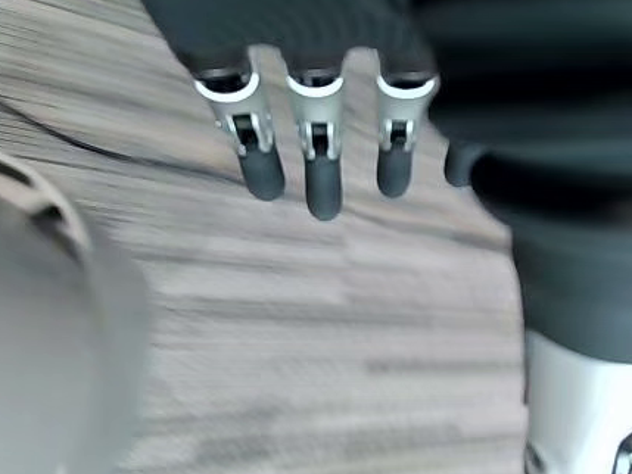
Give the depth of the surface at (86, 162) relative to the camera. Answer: 49.7 cm
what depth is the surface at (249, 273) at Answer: 53.4 cm
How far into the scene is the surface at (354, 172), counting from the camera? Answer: 60.2 cm
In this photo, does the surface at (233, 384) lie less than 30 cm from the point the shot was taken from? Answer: no
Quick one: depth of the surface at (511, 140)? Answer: 6.0 cm
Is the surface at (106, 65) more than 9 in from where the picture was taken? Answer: yes
